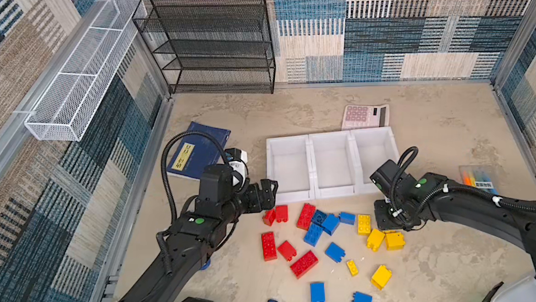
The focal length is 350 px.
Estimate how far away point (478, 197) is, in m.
0.56
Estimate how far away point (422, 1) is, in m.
1.03
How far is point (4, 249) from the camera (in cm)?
62.7
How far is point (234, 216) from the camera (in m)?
0.71
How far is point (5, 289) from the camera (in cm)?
62.6
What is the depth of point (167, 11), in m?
1.03
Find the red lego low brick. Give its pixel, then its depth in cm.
(308, 260), 83.9 cm
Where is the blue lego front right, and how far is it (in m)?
(360, 300), 0.794 m
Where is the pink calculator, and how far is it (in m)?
(355, 115), 1.120 m
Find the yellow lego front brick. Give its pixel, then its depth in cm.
(383, 274), 80.7 cm
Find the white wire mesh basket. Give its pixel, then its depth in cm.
(66, 105), 72.4 cm
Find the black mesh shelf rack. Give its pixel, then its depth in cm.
(205, 41), 112.0 cm
